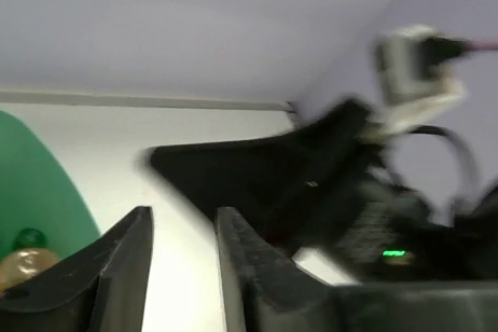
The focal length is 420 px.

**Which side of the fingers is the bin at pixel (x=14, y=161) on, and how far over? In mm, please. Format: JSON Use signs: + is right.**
{"right_mm": -175}

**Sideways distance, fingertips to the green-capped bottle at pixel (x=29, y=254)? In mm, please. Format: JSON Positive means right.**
{"right_mm": -148}

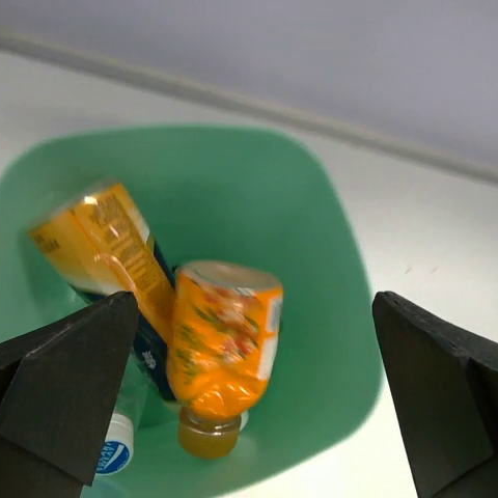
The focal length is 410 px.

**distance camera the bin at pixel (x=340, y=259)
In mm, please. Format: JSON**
{"answer_mm": 283}

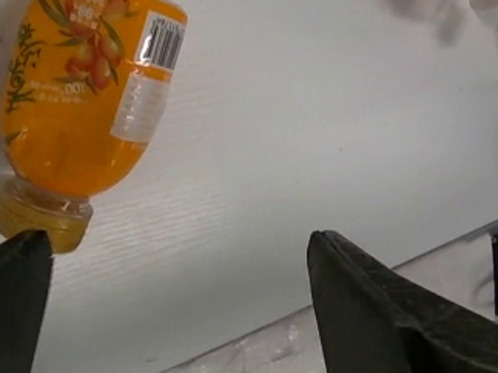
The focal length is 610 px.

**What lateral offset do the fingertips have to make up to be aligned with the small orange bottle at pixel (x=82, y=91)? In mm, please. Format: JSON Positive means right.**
{"right_mm": -39}

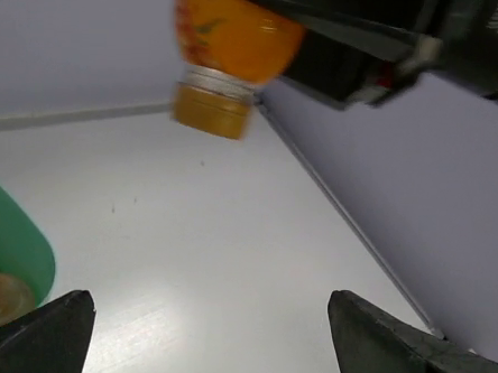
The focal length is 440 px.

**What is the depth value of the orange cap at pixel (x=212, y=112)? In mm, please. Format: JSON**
{"answer_mm": 210}

